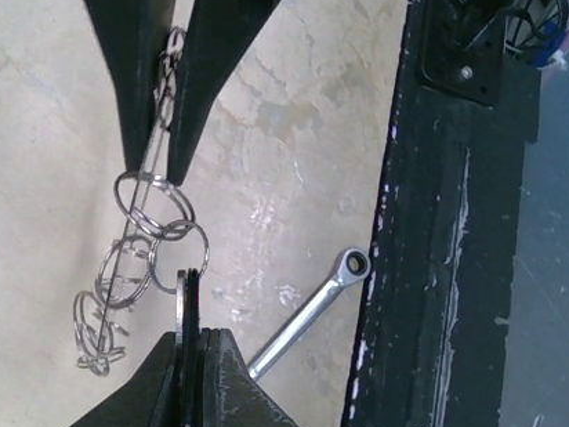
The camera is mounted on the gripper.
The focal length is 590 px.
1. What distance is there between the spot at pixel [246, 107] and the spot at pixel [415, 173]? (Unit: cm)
I'd say 13.1 centimeters.
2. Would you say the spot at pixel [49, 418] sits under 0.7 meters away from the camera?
yes
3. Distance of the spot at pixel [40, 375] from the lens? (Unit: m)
Looks like 0.306 meters.
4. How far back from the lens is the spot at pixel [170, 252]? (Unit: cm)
The spot at pixel [170, 252] sits about 35.0 centimeters away.
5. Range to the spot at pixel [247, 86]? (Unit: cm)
40.0 centimeters, roughly.
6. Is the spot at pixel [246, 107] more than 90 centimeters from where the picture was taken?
no
